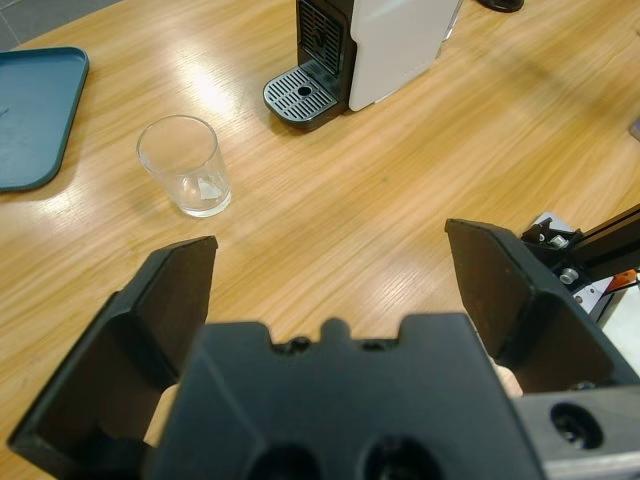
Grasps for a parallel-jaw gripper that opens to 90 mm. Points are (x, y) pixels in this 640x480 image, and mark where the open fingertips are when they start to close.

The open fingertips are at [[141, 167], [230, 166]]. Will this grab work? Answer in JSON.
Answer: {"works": true}

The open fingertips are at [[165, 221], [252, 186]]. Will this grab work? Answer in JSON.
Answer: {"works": false, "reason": "misses"}

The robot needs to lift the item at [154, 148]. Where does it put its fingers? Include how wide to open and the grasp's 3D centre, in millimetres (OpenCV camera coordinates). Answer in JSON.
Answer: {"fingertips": [[142, 177], [227, 145]], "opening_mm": 90, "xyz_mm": [-145, -102, 307]}

